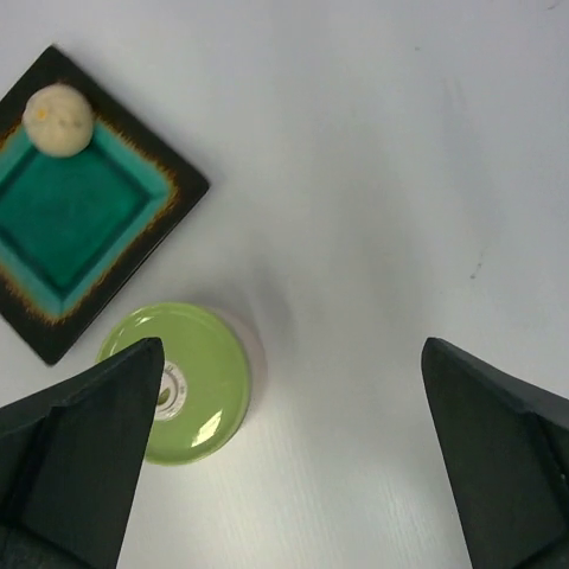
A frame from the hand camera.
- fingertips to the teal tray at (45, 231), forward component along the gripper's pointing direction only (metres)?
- roughly 0.227 meters
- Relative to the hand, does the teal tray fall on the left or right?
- left
